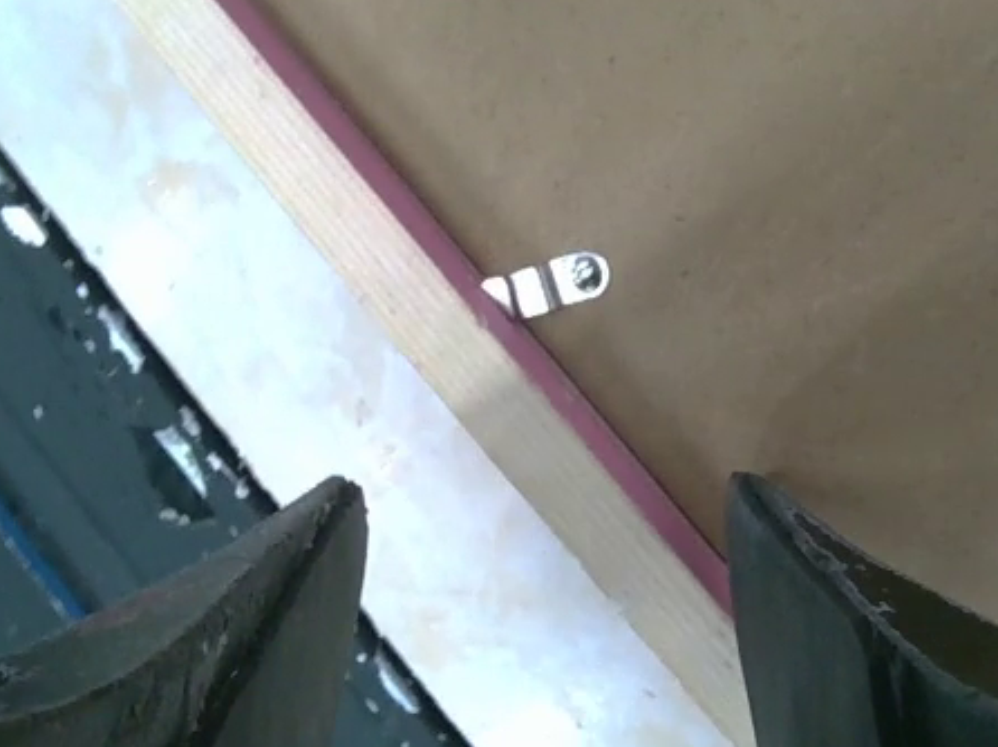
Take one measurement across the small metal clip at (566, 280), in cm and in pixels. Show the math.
Actual size ≈ 1.9 cm
Edge pixels: (498, 302), (607, 268)
Size in pixels = √((607 - 498)² + (302 - 268)²) = 114 px
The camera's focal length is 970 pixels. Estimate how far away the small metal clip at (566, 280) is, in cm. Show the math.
Distance = focal length · actual size / size in pixels = 970 · 1.9 / 114 = 16.2 cm
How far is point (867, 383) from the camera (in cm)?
15.2
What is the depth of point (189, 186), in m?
0.19
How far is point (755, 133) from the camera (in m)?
0.15
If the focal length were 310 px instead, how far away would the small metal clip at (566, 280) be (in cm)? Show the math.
Distance = focal length · actual size / size in pixels = 310 · 1.9 / 114 = 5.2 cm
